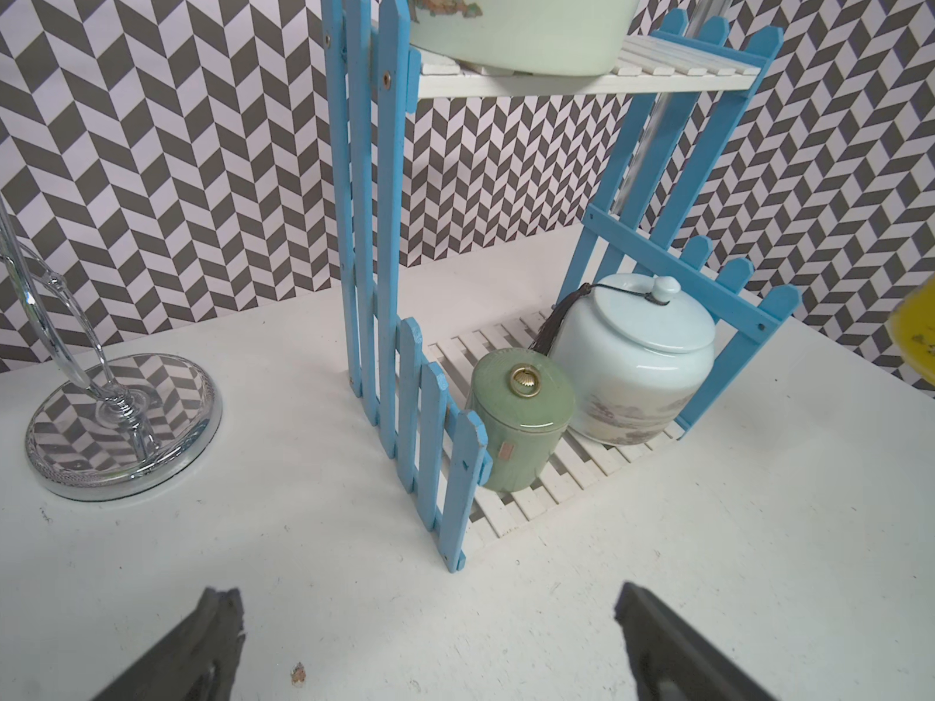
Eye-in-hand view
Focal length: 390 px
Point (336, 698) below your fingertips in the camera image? Yes.
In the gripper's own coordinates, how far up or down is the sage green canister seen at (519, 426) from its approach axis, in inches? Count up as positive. -2.9
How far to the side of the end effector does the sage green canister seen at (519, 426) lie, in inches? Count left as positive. -3.2
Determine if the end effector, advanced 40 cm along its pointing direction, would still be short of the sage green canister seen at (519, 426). No.
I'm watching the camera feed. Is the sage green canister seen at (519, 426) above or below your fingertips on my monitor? Above.
